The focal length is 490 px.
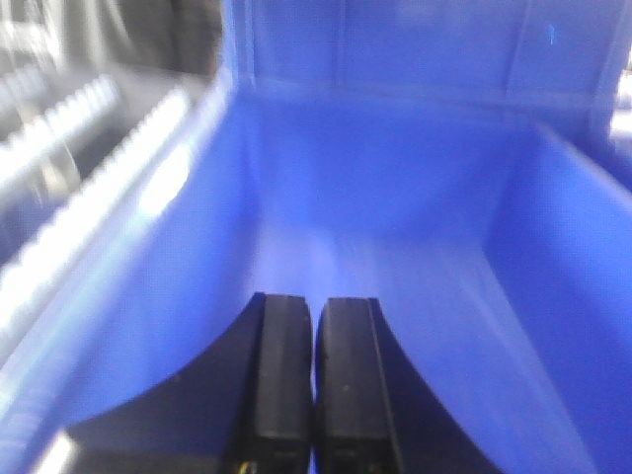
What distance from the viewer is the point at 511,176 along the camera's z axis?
1.830ft

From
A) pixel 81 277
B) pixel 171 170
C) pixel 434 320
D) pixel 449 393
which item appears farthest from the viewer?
pixel 434 320

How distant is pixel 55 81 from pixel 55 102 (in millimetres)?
43

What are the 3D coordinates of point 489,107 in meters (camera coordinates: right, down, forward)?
(0.207, -0.120, 0.553)

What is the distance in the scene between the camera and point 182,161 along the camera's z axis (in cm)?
33.7

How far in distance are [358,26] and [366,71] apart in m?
0.048

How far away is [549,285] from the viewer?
1.483ft

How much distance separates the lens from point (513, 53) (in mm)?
534

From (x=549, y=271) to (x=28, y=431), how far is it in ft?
1.427

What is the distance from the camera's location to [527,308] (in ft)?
1.583

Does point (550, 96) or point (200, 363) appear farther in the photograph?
point (550, 96)

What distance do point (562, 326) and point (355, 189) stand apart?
25.7 centimetres

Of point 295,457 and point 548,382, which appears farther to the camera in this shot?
point 548,382

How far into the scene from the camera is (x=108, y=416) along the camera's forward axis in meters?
0.068

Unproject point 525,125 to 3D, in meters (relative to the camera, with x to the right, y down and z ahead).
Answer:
(0.241, -0.096, 0.538)

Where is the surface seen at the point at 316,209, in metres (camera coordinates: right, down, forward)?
(0.014, -0.005, 0.590)

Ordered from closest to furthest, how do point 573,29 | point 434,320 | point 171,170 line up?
point 171,170 → point 434,320 → point 573,29

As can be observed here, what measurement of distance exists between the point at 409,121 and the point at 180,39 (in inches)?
26.28

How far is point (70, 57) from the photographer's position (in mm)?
1063

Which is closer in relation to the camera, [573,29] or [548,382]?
[548,382]

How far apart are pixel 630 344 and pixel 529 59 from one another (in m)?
0.324

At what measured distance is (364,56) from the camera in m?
0.539

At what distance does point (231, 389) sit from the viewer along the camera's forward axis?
76 millimetres
